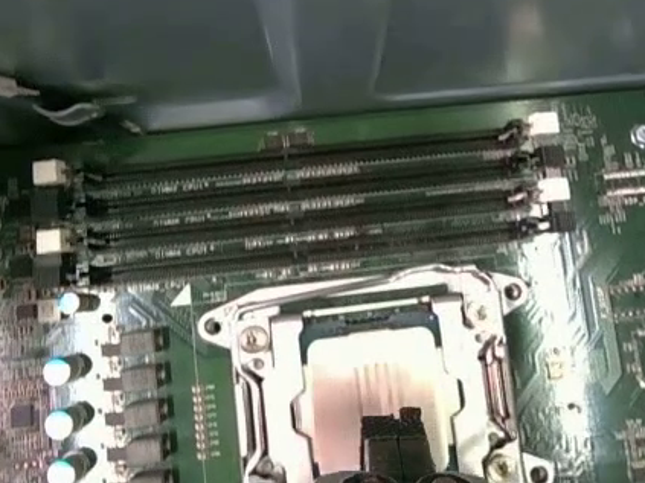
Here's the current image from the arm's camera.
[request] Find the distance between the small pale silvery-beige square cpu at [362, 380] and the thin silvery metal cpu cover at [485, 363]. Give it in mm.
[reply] 38
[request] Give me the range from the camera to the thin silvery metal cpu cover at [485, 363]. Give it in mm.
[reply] 183
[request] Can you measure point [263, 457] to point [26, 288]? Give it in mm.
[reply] 89
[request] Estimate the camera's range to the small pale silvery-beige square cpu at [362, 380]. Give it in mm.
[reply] 181
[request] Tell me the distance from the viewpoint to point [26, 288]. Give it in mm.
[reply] 192
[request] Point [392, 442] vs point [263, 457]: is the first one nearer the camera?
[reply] yes
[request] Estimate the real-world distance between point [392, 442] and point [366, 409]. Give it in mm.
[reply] 36
